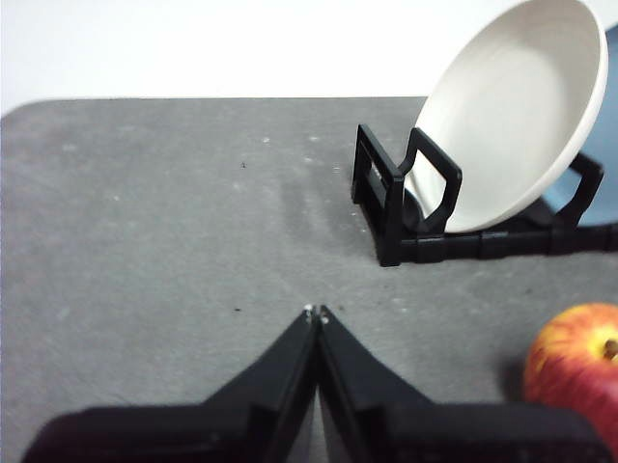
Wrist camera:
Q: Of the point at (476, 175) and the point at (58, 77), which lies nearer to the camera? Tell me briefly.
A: The point at (476, 175) is closer.
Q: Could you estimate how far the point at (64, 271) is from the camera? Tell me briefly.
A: Around 337mm.
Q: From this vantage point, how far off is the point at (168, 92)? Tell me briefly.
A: Its depth is about 750mm.
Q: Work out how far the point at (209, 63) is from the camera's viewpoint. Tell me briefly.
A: Looks like 735mm.
